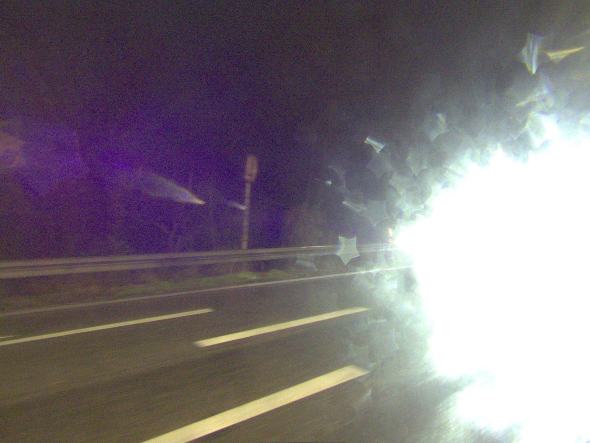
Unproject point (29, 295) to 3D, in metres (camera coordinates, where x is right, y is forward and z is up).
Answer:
(-5.24, 7.42, -1.40)

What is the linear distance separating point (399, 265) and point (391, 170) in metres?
15.2

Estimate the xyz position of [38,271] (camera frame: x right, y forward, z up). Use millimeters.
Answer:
(-4640, 6793, -867)

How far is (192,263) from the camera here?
8540 mm

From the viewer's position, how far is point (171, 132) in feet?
41.6

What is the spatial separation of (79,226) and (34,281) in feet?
15.5

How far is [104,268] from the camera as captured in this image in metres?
7.46

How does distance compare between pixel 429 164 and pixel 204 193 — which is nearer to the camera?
pixel 204 193

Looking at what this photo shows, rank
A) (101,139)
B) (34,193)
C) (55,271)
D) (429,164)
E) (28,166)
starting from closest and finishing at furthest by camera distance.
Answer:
(55,271)
(34,193)
(28,166)
(101,139)
(429,164)

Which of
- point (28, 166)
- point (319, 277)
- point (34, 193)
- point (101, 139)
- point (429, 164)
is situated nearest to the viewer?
point (319, 277)

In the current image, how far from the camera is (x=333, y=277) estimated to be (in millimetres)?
10585

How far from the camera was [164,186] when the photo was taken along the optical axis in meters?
13.5

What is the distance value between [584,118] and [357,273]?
4048cm

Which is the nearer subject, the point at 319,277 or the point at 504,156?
the point at 319,277

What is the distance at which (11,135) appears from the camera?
42.2 ft

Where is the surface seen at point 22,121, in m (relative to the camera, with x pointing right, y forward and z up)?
(-9.67, 13.28, 3.43)

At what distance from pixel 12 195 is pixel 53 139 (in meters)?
2.65

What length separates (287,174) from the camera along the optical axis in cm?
2171

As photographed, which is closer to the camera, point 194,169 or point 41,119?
point 41,119

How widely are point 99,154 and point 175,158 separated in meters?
5.72

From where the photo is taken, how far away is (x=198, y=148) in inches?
512

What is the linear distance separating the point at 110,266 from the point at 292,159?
13.9 meters

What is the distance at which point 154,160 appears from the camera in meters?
16.3
